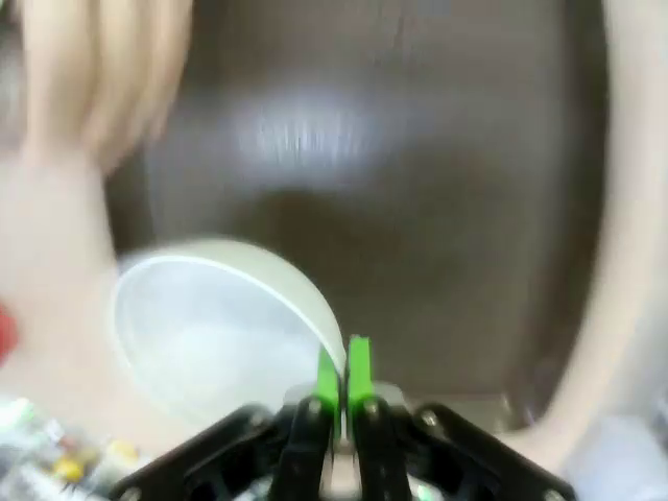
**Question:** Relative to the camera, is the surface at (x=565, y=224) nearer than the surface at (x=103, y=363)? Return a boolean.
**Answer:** true

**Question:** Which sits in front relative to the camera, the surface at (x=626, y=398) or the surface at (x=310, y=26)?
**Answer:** the surface at (x=310, y=26)

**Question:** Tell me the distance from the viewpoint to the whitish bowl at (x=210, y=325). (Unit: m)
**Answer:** 0.163 metres

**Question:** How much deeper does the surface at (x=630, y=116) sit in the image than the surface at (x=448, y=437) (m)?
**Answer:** 0.071 metres

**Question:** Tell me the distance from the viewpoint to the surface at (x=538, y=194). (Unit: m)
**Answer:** 0.189 metres

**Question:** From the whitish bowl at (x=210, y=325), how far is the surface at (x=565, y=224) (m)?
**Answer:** 0.200 metres

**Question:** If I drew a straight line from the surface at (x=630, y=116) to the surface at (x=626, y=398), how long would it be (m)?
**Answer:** 0.236 metres

